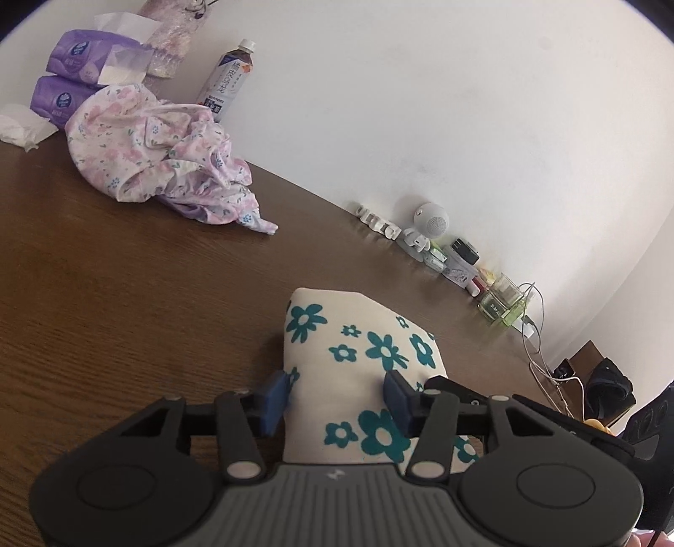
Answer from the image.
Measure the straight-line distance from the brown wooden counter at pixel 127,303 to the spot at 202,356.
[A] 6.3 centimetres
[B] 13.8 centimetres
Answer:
A
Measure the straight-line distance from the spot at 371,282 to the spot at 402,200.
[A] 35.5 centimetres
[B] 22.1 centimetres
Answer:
A
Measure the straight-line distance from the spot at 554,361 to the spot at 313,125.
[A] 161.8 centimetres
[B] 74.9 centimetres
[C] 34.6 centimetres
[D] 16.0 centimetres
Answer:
A
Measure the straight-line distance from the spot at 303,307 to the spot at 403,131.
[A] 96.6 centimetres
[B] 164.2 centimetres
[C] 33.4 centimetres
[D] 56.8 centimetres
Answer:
D
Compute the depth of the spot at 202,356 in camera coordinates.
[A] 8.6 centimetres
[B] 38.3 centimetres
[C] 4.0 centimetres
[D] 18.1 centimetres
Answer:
D
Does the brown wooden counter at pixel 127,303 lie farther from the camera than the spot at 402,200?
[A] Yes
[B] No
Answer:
B
